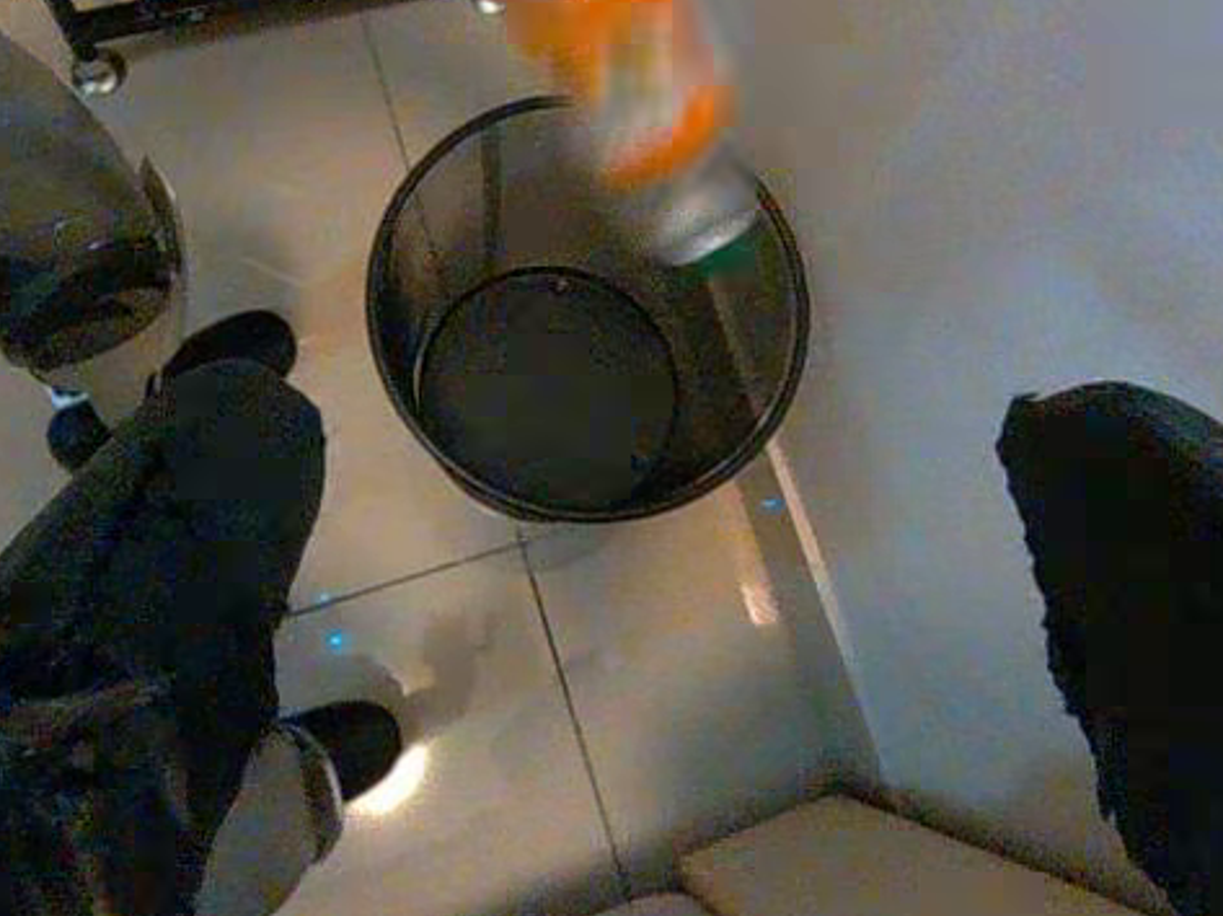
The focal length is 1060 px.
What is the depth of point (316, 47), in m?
0.812
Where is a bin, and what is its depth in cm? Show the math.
Location: (409, 244)
Opposite edges: (371, 252), (796, 394)
Apparent span = sqrt((796 - 371)^2 + (394 - 252)^2) = 448 px
Actual span ≈ 26.7 cm
Distance from the camera = focal length * actual span / apparent span = 1060 * 26.7 / 448 = 63.2 cm
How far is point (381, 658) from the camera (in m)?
0.725
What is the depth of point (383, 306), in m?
0.660
